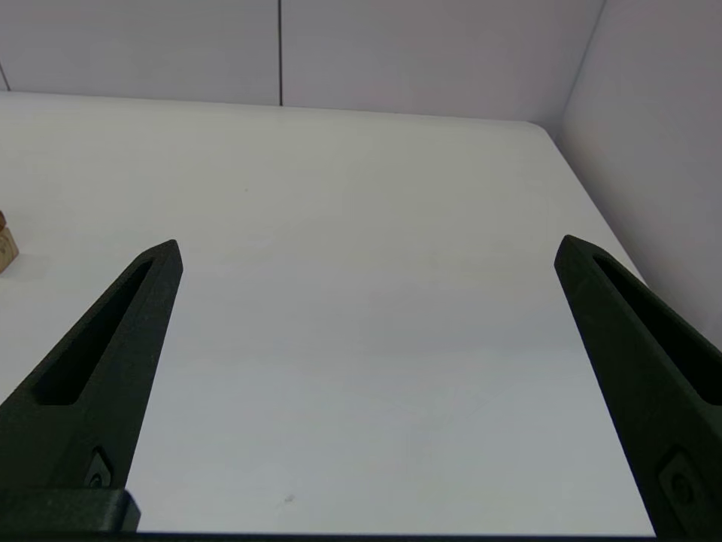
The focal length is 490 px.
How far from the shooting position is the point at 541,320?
37.4cm

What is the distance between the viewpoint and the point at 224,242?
419mm

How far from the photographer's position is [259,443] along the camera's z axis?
27.3cm

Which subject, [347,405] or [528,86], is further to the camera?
[528,86]

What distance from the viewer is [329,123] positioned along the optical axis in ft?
2.08

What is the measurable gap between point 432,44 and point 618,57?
207 mm

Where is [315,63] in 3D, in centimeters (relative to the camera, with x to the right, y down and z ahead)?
(-6.0, -26.9, 62.8)

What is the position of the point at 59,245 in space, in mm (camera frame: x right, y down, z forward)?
(-260, -22, 397)

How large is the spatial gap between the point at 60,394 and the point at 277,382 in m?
0.23

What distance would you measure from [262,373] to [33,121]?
20.28 inches

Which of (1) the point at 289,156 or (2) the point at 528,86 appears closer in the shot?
(1) the point at 289,156

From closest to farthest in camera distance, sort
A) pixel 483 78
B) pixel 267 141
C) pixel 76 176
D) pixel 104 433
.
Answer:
pixel 104 433
pixel 76 176
pixel 267 141
pixel 483 78

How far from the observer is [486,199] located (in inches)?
20.17

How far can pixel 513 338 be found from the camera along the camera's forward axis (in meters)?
0.36

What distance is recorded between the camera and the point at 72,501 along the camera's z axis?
57 mm

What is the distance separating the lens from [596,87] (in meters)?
0.60

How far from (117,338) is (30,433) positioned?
0.91 inches

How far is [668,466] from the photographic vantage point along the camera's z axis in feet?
0.27

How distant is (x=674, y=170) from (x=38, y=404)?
52.6cm

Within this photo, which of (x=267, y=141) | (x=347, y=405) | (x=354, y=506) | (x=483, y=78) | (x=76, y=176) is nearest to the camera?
(x=354, y=506)

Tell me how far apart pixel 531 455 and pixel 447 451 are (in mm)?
48

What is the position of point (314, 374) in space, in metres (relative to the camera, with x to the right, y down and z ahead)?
(-0.031, 0.067, 0.315)

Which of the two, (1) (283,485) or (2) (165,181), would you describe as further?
(2) (165,181)
